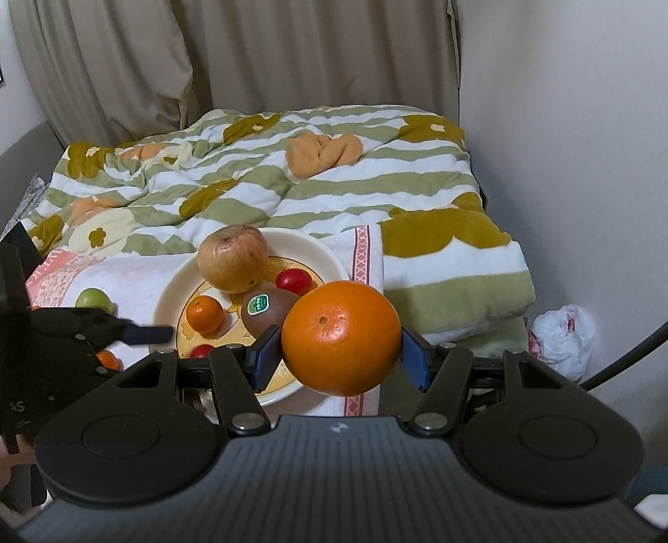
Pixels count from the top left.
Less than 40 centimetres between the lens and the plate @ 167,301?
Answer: yes
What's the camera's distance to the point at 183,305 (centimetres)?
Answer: approx. 31 centimetres
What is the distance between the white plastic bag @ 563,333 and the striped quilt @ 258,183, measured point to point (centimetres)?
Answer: approx. 77 centimetres
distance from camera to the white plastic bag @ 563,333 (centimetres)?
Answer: approx. 49 centimetres
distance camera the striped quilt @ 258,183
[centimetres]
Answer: approx. 74 centimetres
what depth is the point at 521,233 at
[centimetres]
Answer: approx. 77 centimetres
